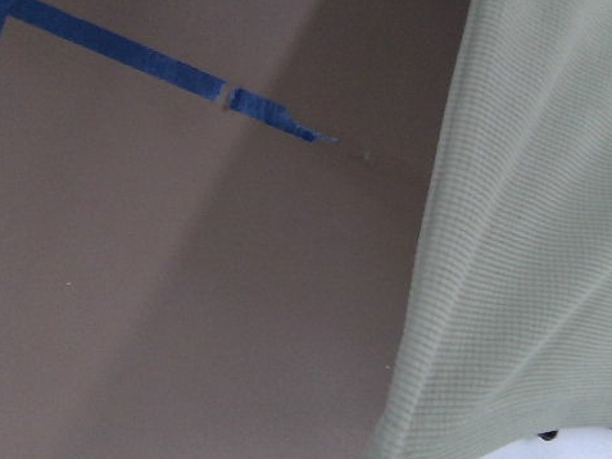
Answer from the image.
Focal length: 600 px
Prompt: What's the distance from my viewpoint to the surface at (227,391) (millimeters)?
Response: 284 millimeters

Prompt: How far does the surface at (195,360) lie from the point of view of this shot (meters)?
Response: 0.278 meters

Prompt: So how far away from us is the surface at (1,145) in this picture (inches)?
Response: 9.6 inches

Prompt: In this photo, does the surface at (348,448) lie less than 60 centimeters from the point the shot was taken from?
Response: yes

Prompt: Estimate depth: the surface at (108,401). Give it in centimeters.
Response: 27.7 centimeters

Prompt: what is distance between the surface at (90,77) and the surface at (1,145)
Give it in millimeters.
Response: 45 millimeters

